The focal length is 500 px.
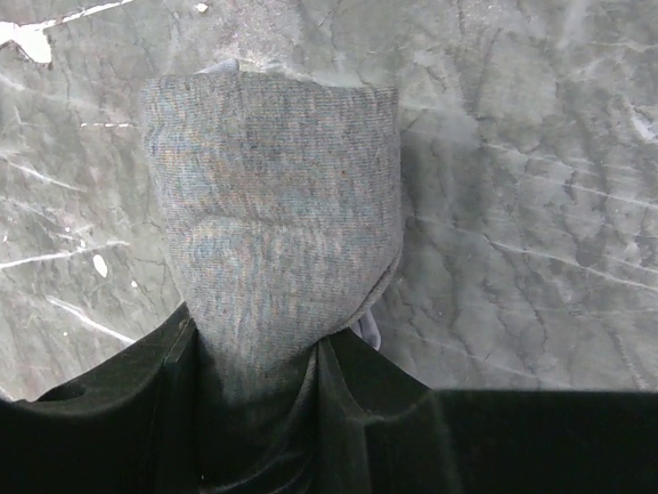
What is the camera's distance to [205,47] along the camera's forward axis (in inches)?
5.66

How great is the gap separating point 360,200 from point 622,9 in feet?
0.254

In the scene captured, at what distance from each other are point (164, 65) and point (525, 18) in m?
0.101

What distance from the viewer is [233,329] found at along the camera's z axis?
4.08 inches

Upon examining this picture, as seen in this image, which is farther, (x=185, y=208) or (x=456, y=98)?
(x=456, y=98)

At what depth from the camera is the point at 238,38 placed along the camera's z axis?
141 millimetres

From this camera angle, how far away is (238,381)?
0.084 metres

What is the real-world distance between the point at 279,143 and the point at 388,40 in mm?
58

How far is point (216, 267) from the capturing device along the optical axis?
3.95 inches

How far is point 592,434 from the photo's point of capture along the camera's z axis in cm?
3.5

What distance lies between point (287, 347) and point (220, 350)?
0.014m

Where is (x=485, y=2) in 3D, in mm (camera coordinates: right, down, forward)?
(38, -59, 123)

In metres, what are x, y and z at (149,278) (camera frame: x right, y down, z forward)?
(-0.064, 0.011, 0.171)

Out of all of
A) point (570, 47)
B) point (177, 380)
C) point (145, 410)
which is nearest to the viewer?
point (145, 410)

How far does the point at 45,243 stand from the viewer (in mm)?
180

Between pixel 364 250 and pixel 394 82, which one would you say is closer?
pixel 364 250

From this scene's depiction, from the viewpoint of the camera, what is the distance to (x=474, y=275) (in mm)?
142

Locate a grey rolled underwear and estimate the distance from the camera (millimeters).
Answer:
(274,199), 95 millimeters
